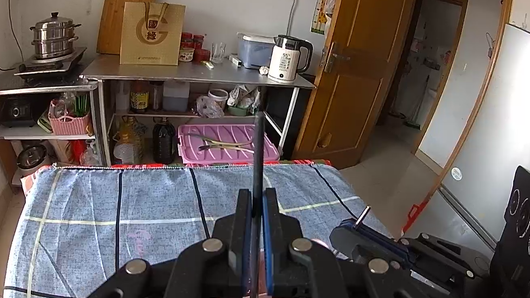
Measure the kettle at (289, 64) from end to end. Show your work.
True size ≈ 23.5 cm
Edges: (286, 82), (294, 37)
Size in pixels = √((294 − 286)² + (82 − 37)²) = 46 px
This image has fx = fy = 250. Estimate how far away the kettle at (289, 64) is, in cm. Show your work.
Depth = focal length × true size ÷ size in pixels = 250 × 23.5 ÷ 46 = 127.7 cm
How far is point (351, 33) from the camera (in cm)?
127.7
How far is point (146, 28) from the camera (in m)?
1.047
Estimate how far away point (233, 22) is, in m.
1.441
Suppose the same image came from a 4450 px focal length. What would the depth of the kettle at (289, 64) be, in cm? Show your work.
Depth = focal length × true size ÷ size in pixels = 4450 × 23.5 ÷ 46 = 2273.4 cm
